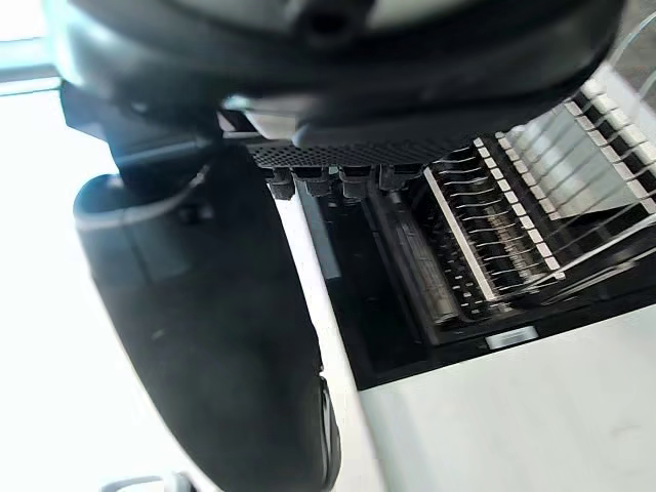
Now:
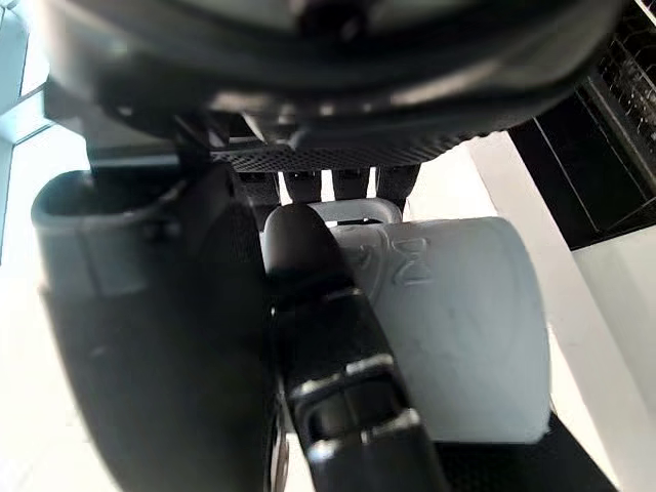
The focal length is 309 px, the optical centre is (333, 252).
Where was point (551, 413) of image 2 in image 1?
out of view
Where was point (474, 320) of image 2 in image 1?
out of view
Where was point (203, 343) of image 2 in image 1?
moved
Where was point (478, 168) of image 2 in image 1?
hidden
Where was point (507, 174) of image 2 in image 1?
hidden
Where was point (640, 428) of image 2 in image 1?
out of view
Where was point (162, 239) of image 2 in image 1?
on the gripper
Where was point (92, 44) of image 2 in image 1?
moved
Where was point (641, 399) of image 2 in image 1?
out of view
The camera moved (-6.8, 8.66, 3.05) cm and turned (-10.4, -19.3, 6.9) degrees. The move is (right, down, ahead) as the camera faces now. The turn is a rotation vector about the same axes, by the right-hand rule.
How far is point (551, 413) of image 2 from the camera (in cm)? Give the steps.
In image 1: out of view, so can't triangulate
Estimated depth ≈ 7.2 cm
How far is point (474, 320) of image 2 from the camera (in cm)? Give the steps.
In image 1: out of view, so can't triangulate
Estimated depth ≈ 7.2 cm
